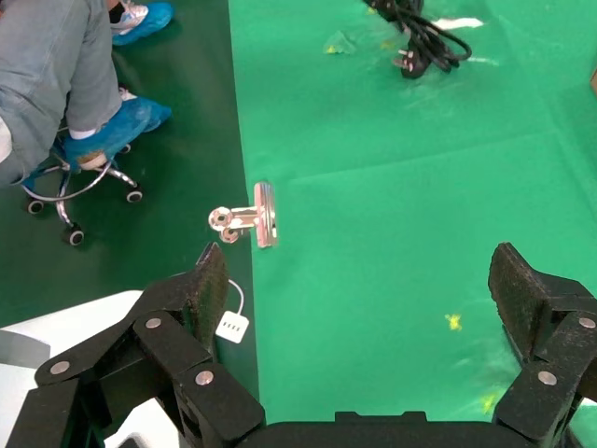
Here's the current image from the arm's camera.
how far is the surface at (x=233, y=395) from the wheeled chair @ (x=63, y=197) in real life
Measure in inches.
It comes to 63.6 in.
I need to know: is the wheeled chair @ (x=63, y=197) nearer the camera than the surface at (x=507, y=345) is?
No.
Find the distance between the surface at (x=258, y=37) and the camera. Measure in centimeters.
Estimated at 55.6 cm.
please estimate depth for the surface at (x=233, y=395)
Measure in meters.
Around 0.078 m.
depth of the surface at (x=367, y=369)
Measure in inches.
The depth is 13.3 in.
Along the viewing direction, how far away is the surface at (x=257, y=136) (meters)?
I'd say 0.474 m.
